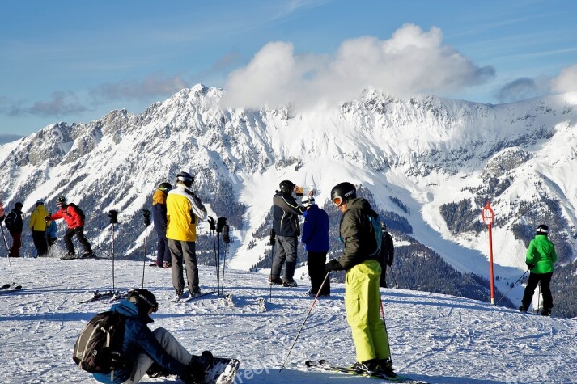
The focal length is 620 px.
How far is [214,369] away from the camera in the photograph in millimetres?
7452

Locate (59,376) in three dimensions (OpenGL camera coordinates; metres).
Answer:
(-2.87, -2.32, -7.90)

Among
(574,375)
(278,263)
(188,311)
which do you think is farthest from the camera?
(278,263)

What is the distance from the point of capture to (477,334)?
40.4ft

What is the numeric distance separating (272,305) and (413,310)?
3.24 metres

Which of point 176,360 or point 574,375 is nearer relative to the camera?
point 176,360

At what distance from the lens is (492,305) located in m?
16.7

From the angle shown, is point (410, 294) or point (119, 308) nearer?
point (119, 308)

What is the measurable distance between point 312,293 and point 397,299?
2.30 meters

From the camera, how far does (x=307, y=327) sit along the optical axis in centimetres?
1162

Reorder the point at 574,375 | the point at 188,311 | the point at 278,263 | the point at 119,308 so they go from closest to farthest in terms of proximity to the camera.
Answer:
the point at 119,308 → the point at 574,375 → the point at 188,311 → the point at 278,263

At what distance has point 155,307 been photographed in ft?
23.6

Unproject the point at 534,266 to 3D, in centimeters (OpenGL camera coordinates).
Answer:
(667, -202, -1688)

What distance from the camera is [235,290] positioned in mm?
14475

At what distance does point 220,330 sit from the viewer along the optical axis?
432 inches

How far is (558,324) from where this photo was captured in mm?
14394

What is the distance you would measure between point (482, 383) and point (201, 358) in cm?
386

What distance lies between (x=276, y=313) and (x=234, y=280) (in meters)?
4.31

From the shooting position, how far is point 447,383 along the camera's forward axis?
832 centimetres

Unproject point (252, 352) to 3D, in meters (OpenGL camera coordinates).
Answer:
(-0.55, -2.47, -9.63)

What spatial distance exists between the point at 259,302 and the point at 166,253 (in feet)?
21.0

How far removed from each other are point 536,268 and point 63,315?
12.1m

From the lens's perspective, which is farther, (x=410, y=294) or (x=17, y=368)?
(x=410, y=294)
